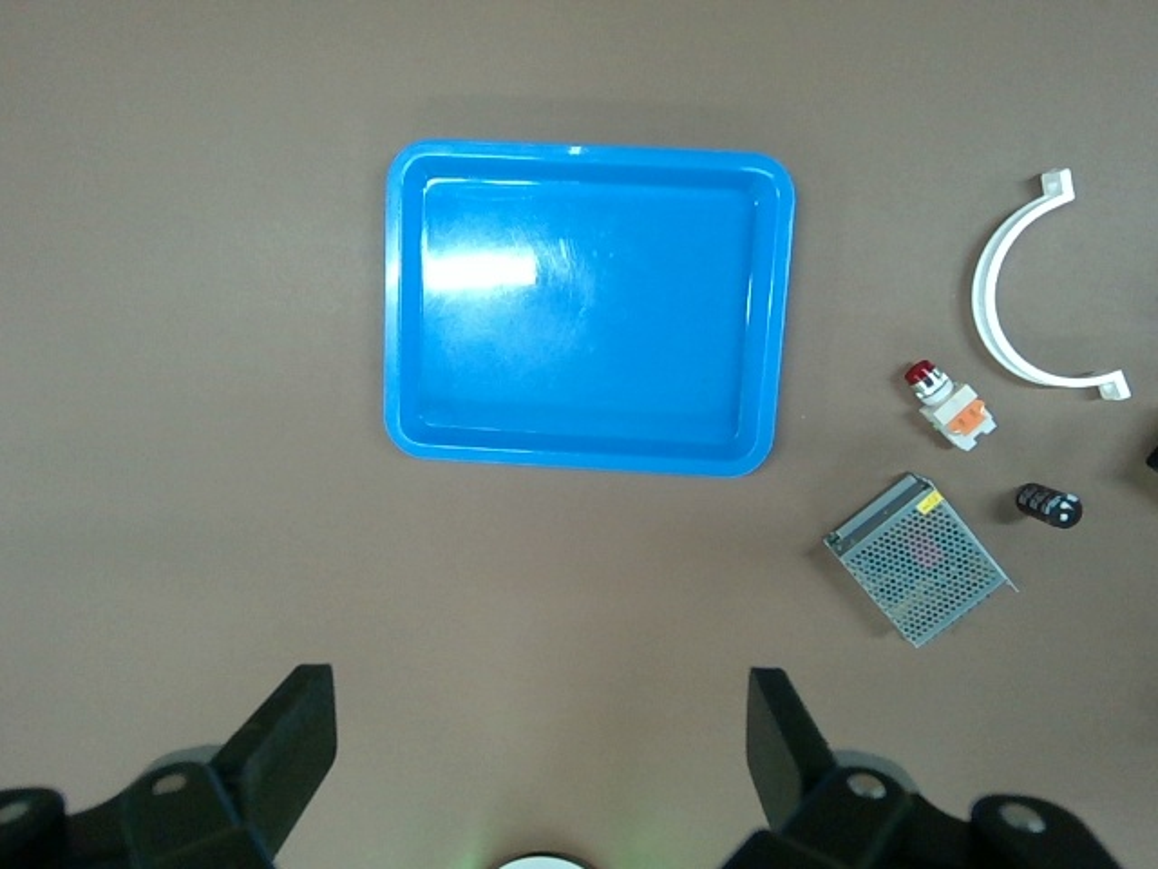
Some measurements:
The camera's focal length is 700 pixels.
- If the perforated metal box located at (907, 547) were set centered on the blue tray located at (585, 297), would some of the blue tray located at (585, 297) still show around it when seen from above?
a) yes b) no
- a)
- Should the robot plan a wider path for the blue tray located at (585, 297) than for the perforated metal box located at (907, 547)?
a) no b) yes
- b)
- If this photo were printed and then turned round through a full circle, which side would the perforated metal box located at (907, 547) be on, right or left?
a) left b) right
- b)
